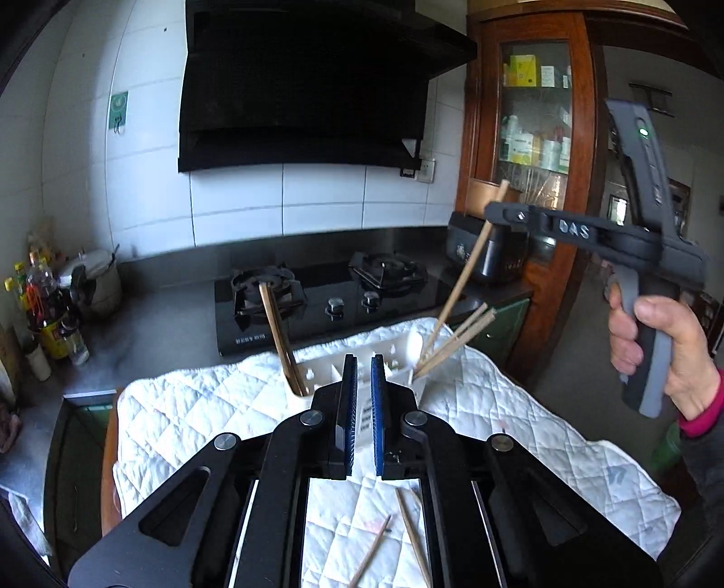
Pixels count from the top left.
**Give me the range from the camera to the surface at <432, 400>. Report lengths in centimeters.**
45.5

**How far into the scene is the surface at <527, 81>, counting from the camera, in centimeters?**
80.9

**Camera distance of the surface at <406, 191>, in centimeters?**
115.6

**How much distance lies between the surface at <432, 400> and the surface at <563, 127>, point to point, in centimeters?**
114.9

